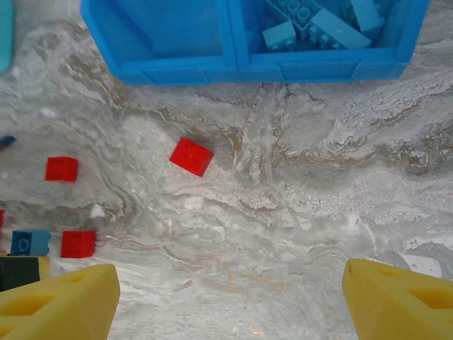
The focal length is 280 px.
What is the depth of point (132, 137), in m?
0.359
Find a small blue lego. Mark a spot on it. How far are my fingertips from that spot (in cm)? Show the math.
Where the fingertips would meet: pixel (230, 275), depth ≈ 9.3 cm
Small blue lego: pixel (279, 37), depth ≈ 29.2 cm
Ahead = object depth − fingertip depth = 29.2 − 9.3 = 19.9 cm
Right of the fingertips ≈ 5.4 cm
Down from the fingertips ≈ -17.7 cm
Total distance = √(ahead² + right² + down²) = √(19.9² + 5.4² + (-17.7)²) = 27.2 cm
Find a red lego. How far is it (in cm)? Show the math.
Position in the image: (191, 156)
Edges: (175, 148), (207, 165)
Size in the image = √((207 − 175)² + (165 − 148)²) = 36 px
True size ≈ 4.2 cm
Distance from the camera = focal length × true size ÷ size in the image = 280 × 4.2 ÷ 36 = 32.7 cm
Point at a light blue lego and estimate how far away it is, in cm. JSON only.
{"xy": [29, 242], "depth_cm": 29.6}
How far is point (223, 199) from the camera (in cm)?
31.2
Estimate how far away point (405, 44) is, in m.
0.224
